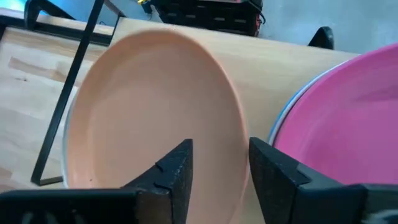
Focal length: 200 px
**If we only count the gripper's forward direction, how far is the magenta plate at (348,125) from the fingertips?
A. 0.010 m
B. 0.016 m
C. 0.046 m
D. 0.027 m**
C

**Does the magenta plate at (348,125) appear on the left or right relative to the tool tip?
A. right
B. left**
A

